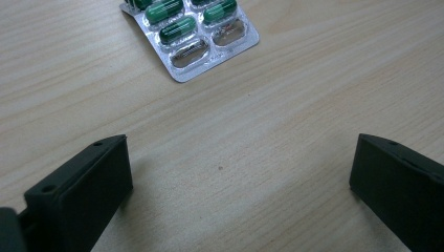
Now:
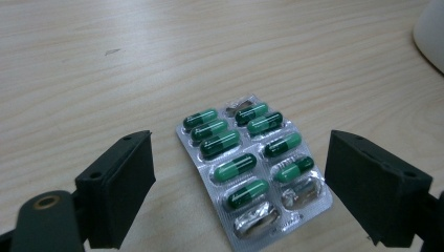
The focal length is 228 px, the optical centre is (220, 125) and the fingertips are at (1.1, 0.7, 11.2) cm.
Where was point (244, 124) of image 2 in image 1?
out of view
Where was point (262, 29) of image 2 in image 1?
out of view
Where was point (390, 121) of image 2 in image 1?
out of view
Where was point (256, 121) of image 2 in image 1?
out of view
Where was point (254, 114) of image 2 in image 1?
out of view
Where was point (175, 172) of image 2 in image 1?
[121, 36]
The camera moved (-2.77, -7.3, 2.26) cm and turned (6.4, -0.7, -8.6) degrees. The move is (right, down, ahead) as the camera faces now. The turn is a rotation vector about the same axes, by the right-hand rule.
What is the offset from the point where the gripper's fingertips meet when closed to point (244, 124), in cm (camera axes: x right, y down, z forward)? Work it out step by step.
Match in image 1: out of view, so can't triangulate
Estimated depth ~ 13.1 cm
Right of the camera = (x - centre x) * depth / focal length = (244 - 220) * 13.1 / 228 = 1.4 cm
Down from the camera = (y - centre y) * depth / focal length = (124 - 125) * 13.1 / 228 = -0.1 cm
From the fingertips = (right, down, depth) - fingertips = (1.4, -0.1, 13.1) - (1.1, 0.7, 11.2) = (0.3, -0.8, 1.9) cm
Between the fingers? no
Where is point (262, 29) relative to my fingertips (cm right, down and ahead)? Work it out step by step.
Match in image 1: out of view, so can't triangulate
Estimated depth ~ 19.7 cm
Right of the camera = (x - centre x) * depth / focal length = (262 - 220) * 19.7 / 228 = 3.6 cm
Down from the camera = (y - centre y) * depth / focal length = (29 - 125) * 19.7 / 228 = -8.3 cm
From the fingertips = (right, down, depth) - fingertips = (3.6, -8.3, 19.7) - (1.1, 0.7, 11.2) = (2.5, -9.0, 8.5) cm
Between the fingers? no
